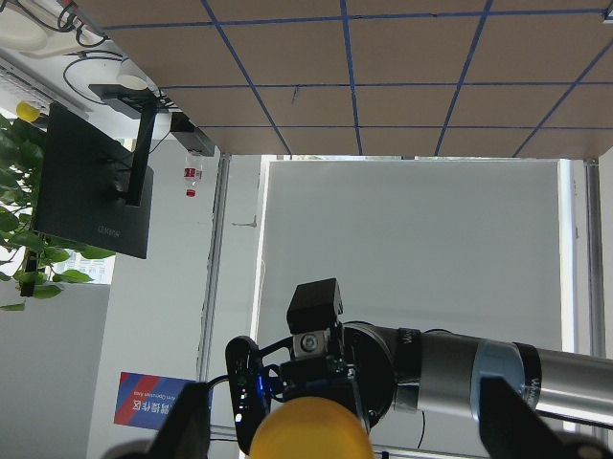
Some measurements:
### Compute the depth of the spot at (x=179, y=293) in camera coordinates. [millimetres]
2551 mm.

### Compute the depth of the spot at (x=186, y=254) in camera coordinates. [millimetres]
2583 mm.

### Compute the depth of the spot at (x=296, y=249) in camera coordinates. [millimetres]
2593 mm.

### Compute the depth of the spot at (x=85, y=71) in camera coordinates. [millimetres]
1176 mm.

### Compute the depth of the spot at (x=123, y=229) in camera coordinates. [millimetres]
1315 mm.

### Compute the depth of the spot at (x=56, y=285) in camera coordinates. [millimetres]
2771 mm.

